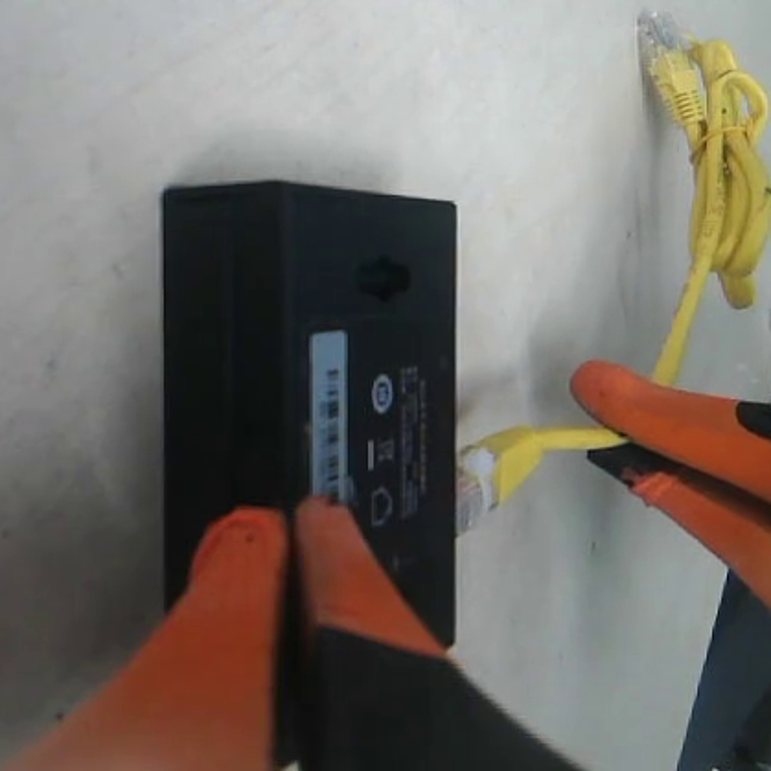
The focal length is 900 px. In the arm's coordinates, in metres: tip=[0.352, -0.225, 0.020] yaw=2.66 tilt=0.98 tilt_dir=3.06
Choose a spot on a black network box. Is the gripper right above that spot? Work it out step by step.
Black network box: pixel (308, 365)
Spot straight below the gripper: (148, 531)
Offset right in the picture ~ 0.005 m
Offset up in the picture ~ 0.025 m
Picture right, in the arm's axes = (cos(yaw), sin(yaw)) = (cos(2.66), sin(2.66)) = (-0.886, 0.463)
Picture up, in the arm's axes = (-sin(yaw), cos(yaw)) = (-0.463, -0.886)
Move = offset right * picture right + offset up * picture up = 0.005 * (-0.886, 0.463) + 0.025 * (-0.463, -0.886) = (-0.016, -0.020) m
New position = tip + move = (0.352, -0.225) + (-0.016, -0.020) = (0.336, -0.245) m
Length of the move = sqrt((-0.016)**2 + (-0.020)**2) = 0.026 m
Lined up (within 0.02 m)? 0.026 >= 0.02, so no
